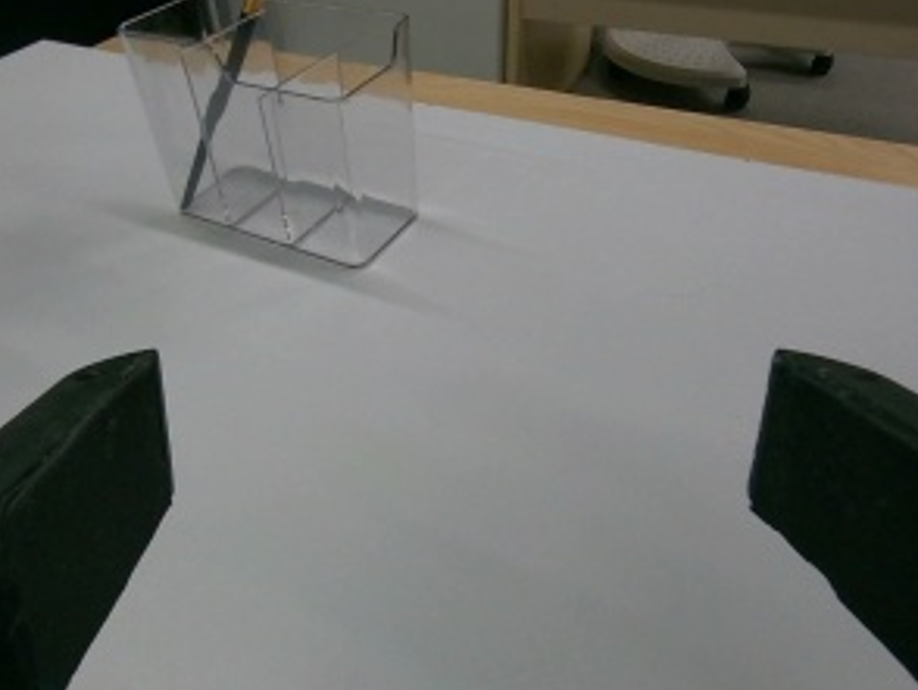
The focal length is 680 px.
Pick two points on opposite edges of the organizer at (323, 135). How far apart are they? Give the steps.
Actual size ≈ 13.1 cm
Edges: (154, 129), (413, 129)
Apparent size = 413 - 154 = 259 px
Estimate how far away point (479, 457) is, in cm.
24.0
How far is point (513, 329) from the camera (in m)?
0.288
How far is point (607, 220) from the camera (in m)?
0.343
